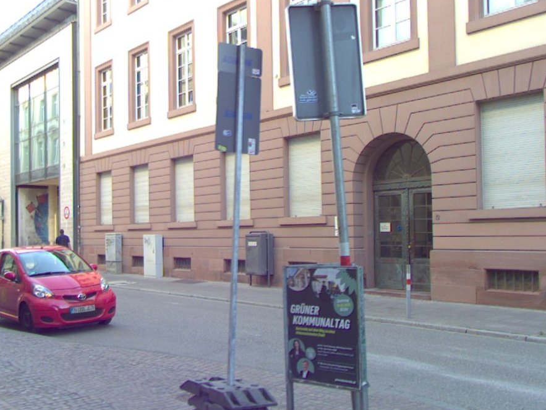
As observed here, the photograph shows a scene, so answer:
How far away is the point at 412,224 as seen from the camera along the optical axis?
605 inches

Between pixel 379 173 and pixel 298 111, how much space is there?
1215cm

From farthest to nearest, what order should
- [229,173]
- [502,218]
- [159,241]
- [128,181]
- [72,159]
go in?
[72,159] → [128,181] → [159,241] → [229,173] → [502,218]

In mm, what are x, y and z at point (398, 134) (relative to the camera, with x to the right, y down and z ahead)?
(2883, -1607, 15486)

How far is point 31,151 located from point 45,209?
3.92 metres

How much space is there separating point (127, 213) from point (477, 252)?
13736 mm

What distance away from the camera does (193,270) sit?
20.2m

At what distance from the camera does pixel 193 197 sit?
20711 mm

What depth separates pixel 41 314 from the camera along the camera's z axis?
9.52m

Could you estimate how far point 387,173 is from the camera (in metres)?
17.1

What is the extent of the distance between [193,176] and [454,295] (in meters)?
9.73

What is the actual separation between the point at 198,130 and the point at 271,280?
5.49m

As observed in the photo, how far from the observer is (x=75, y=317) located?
9731 millimetres

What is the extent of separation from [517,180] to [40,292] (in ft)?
31.3

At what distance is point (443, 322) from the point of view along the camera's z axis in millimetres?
11294

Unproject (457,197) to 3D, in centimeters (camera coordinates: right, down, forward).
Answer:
(380, -13, 1400)

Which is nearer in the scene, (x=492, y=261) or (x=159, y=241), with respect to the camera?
(x=492, y=261)

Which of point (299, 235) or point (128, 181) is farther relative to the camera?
point (128, 181)

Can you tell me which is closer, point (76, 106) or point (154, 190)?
point (154, 190)

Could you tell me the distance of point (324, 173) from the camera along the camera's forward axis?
16.6m

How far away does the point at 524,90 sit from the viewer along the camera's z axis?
13279mm

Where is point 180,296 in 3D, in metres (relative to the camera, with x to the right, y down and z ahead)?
(-2.40, 2.27, 15.71)

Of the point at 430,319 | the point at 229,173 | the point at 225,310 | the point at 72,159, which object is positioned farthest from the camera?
the point at 72,159
